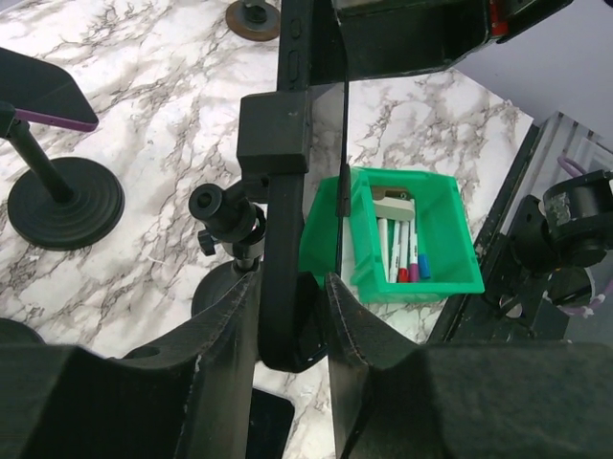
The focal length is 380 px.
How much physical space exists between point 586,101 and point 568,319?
0.379 m

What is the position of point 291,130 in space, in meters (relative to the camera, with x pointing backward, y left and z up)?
(-0.120, 0.006, 0.033)

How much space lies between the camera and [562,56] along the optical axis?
0.588 metres

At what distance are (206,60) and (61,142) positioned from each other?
0.750 feet

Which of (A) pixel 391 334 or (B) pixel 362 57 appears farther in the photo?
(B) pixel 362 57

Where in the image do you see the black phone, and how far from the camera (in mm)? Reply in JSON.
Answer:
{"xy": [271, 423], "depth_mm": 361}

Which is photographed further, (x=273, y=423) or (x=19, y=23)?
(x=19, y=23)

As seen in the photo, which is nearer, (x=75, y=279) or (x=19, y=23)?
(x=75, y=279)

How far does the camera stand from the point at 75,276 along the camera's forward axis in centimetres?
38.8

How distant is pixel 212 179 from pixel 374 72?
12.06 inches

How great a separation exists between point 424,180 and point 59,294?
43.2 cm

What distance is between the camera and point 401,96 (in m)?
0.600

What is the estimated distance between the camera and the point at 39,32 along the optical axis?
50.9cm

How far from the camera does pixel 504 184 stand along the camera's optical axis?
567mm

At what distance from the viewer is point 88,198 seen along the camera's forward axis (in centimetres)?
40.8

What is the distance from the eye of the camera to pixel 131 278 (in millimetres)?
398

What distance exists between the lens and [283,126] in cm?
12.0

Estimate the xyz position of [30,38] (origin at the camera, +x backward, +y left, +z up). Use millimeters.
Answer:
(-501, 377, 264)
